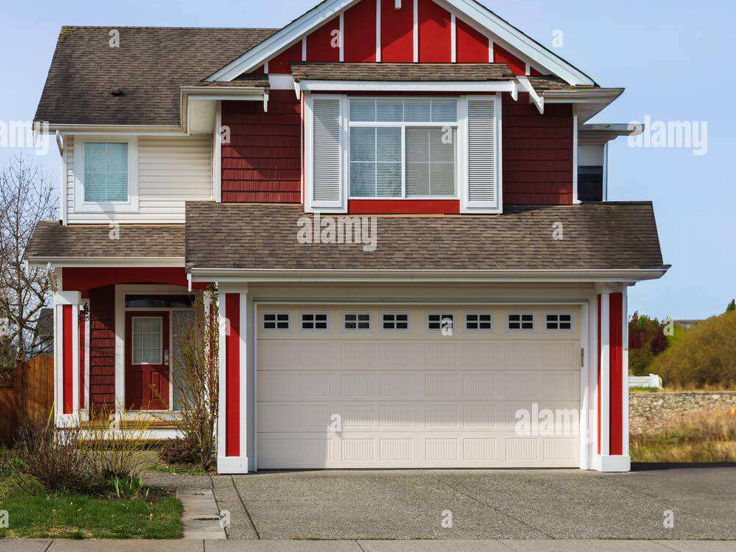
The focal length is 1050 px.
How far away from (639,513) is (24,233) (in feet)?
83.1

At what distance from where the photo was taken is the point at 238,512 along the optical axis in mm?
12050

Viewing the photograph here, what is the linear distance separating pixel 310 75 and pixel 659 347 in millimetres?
34806

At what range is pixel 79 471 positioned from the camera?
12.6 m

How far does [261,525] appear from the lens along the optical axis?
11247 mm

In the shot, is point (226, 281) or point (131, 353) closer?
point (226, 281)

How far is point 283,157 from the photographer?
1703 cm

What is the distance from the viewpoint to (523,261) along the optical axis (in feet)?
51.8

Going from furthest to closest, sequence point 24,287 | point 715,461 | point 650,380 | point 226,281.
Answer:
point 650,380, point 24,287, point 715,461, point 226,281

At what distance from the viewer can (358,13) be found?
1740 centimetres

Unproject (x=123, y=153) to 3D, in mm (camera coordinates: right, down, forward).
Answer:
(-4738, -2373, 20144)

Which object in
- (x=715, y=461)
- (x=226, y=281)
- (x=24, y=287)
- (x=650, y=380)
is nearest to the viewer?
(x=226, y=281)

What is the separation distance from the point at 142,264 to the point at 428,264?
5.79 m

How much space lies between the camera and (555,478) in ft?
50.2

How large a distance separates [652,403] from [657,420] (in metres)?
0.96

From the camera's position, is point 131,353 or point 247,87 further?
point 131,353

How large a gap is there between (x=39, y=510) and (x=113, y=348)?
31.2 feet

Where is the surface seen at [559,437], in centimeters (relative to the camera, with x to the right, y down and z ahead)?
(296, 250, 1638)

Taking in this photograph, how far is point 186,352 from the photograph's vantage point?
1628 cm

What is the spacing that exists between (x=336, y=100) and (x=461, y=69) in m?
2.22

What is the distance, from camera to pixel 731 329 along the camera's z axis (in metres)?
43.1

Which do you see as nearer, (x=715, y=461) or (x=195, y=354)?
(x=195, y=354)

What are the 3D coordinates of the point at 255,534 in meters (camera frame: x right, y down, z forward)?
(-1.15, 2.65, 10.73)
